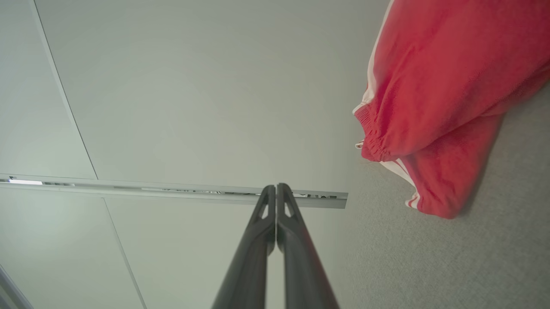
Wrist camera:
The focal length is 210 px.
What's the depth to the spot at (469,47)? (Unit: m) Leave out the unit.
0.151

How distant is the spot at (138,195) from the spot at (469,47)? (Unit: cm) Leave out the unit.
95.9

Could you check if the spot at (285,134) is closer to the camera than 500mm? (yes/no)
no

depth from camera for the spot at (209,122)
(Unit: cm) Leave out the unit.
70.3

